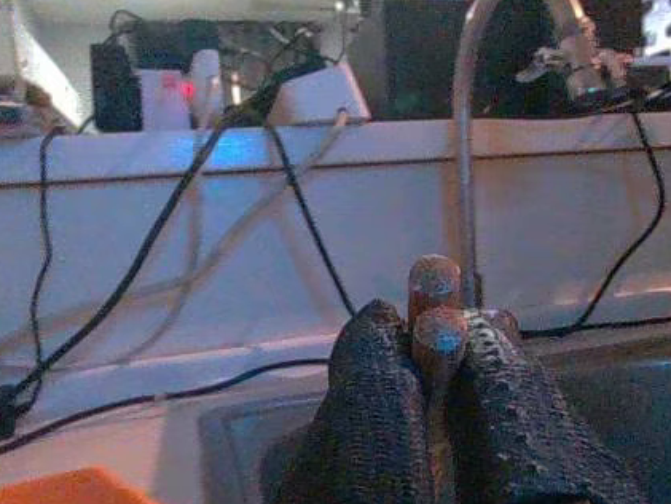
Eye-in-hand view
How distant is the surface at (437,142) from the surface at (357,364)? Answer: 552 mm
How distant is the surface at (133,351) from the surface at (5,346)? Answer: 102 mm
How distant is the surface at (421,493) from the surface at (467,161)? Answer: 551 mm
